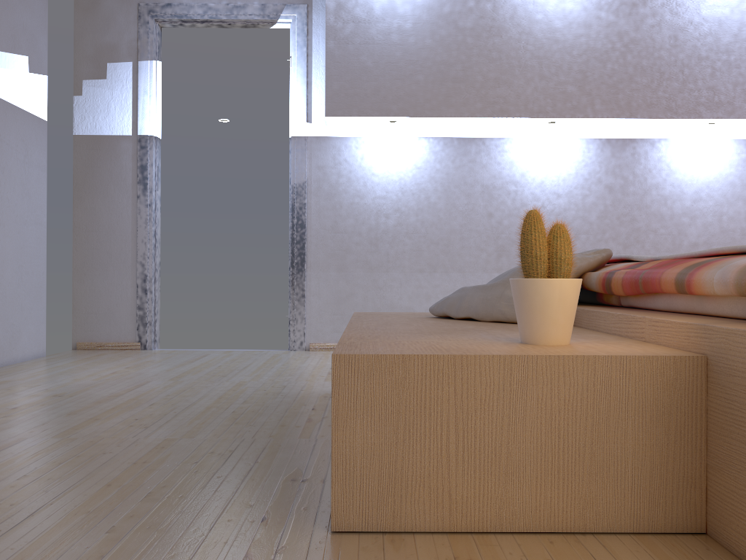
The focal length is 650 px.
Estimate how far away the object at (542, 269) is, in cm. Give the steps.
Opposite edges: (557, 221), (534, 344)
Real size ≈ 25.6 cm
Size in pixels = sqrt((557 - 534)^2 + (344 - 221)^2) = 125 px
Distance from the camera = focal length * real size / size in pixels = 650 * 25.6 / 125 = 133.1 cm
